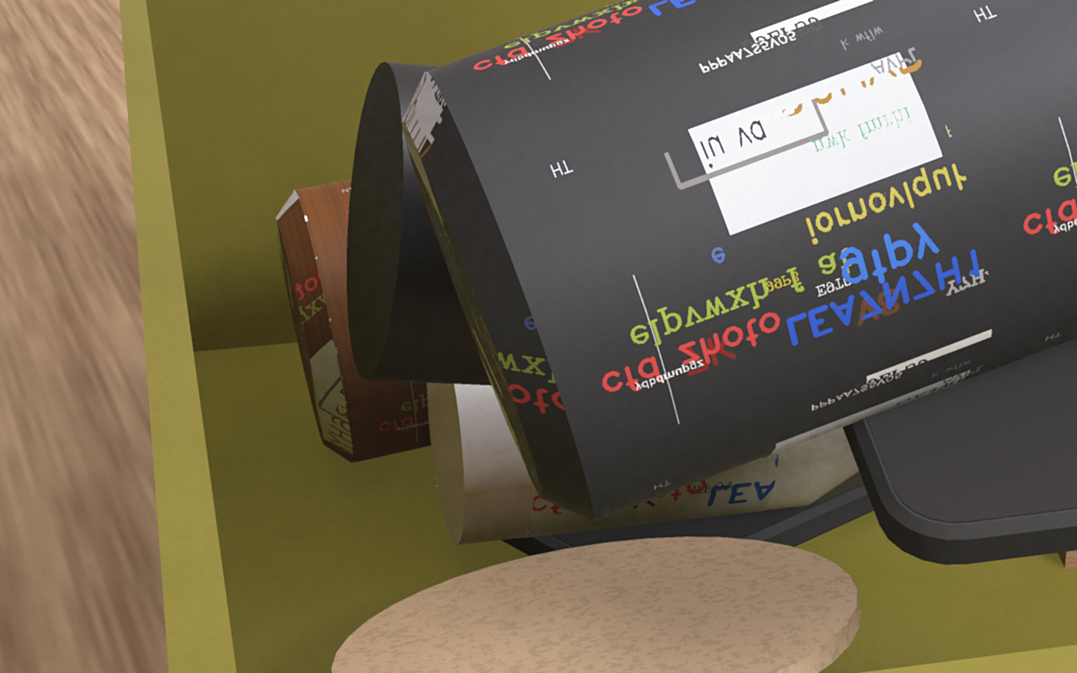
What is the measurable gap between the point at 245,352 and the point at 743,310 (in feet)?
1.035

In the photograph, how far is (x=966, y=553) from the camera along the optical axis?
0.282 meters

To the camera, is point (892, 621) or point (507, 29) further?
point (507, 29)

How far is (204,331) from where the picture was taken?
1.848ft

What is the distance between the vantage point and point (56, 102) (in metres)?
0.846

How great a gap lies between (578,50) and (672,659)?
0.374 feet

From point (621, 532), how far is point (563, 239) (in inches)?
7.22

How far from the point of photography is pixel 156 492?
216 millimetres

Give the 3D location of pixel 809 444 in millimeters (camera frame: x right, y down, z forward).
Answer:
(59, 24, 423)

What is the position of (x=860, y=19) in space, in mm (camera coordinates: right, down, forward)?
(46, -45, 274)

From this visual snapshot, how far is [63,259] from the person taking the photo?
65.3 centimetres

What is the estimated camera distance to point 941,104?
270 mm

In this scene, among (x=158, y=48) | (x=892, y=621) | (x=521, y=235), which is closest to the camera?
(x=521, y=235)

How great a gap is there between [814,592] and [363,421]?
0.465ft

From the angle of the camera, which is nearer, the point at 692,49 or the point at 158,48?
the point at 692,49

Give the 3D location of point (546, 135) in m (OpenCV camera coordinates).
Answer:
(0.001, -0.028, 0.271)

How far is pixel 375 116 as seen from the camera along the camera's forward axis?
0.369 meters

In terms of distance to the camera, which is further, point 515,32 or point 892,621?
point 515,32

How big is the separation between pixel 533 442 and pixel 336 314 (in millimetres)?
182

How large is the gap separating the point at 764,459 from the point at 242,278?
0.197 metres

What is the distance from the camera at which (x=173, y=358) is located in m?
0.252

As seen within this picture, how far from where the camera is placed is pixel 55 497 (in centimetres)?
48.6

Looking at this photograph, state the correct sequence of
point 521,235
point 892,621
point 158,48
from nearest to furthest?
1. point 521,235
2. point 892,621
3. point 158,48
